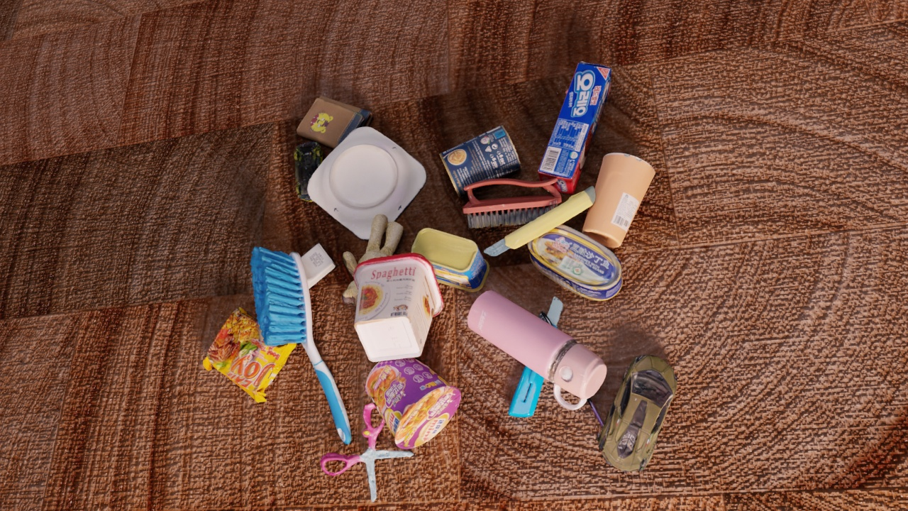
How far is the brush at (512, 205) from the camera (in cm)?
98.3
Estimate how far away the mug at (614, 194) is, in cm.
95.0
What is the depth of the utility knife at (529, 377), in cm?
91.7
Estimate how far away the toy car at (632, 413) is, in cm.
84.5
